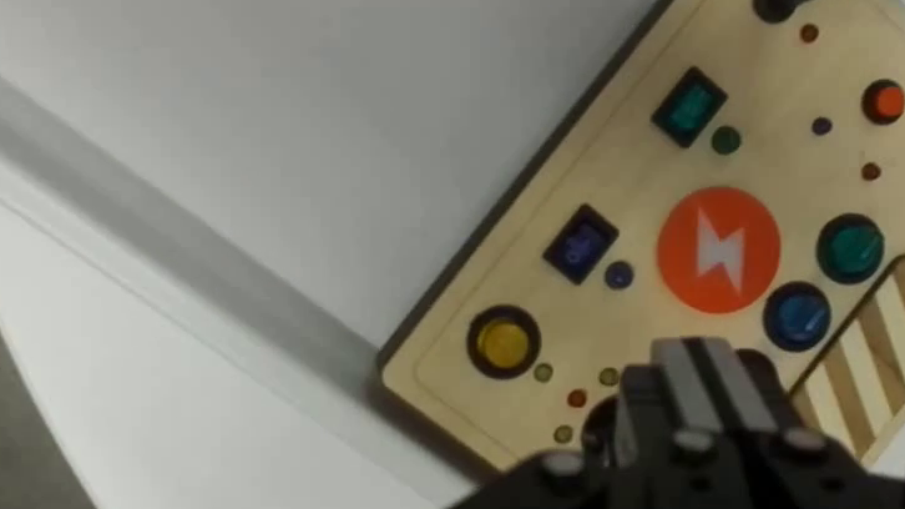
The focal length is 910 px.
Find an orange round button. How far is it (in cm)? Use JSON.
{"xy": [722, 232], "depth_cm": 28.4}
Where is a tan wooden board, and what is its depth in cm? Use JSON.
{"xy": [611, 167], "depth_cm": 27.9}
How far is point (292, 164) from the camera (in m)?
0.29
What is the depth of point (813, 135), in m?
0.29
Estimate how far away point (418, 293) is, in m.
0.30
